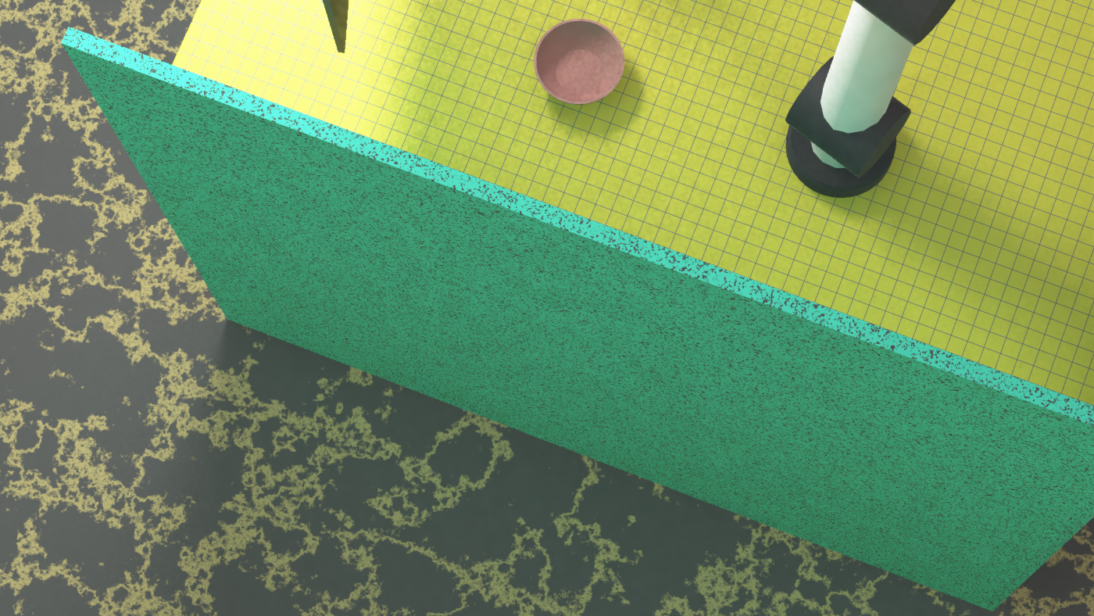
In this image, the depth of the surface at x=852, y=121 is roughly 2.81 meters.
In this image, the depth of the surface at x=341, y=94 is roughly 3.03 meters.
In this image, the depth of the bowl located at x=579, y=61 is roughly 3.03 meters.
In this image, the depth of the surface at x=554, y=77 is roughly 3.02 meters.
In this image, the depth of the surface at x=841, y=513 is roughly 3.43 meters.
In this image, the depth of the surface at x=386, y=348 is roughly 3.56 meters.
